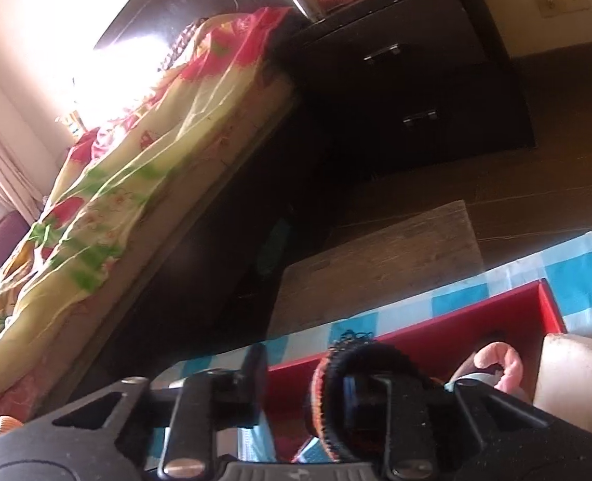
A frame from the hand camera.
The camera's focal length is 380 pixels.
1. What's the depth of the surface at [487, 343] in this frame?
22.9cm.
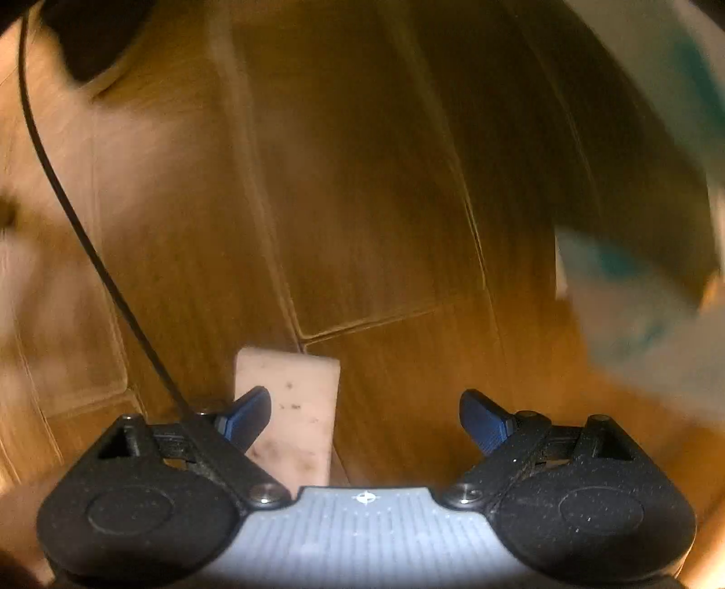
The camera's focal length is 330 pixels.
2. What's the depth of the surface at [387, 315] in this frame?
19.2cm.
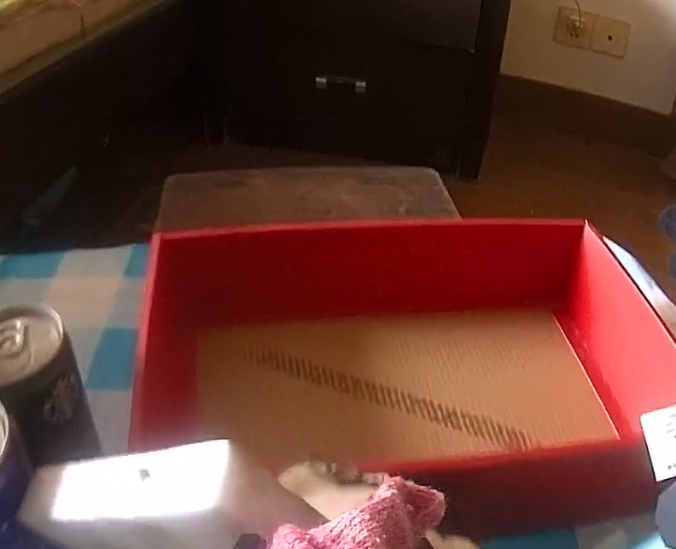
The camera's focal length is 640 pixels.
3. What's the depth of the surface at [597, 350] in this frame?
38.3cm.
